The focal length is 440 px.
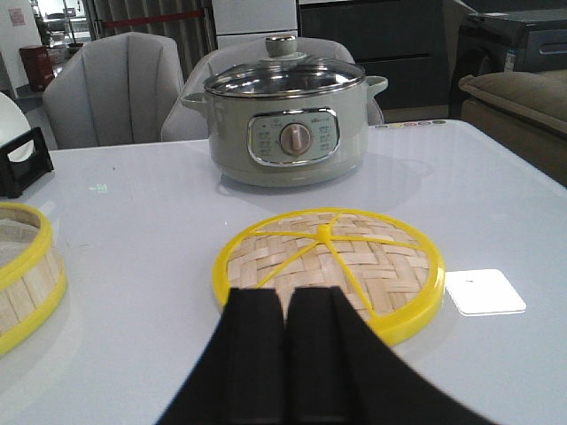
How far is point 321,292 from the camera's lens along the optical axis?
0.11 m

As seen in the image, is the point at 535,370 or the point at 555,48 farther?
the point at 555,48

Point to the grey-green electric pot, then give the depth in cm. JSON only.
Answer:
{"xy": [289, 124], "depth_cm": 55.8}

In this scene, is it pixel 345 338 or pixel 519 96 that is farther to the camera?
pixel 519 96

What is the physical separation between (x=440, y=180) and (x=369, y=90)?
166 millimetres

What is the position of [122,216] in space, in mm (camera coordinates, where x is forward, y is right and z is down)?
(597, -215, 19)

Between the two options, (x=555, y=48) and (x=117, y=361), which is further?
(x=555, y=48)

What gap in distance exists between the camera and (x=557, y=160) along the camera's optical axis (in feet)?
3.94

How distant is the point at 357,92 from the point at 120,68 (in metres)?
1.21

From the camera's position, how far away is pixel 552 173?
1226mm

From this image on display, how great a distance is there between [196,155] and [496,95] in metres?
1.18

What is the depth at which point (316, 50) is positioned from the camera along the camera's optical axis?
1026 millimetres

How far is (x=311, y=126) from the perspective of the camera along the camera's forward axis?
1.846ft

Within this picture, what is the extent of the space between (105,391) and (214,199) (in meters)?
0.33

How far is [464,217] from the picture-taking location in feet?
1.73

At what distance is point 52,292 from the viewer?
42.0 cm

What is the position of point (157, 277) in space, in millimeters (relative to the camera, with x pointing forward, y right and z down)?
(458, -129, 79)

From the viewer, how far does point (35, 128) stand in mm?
737
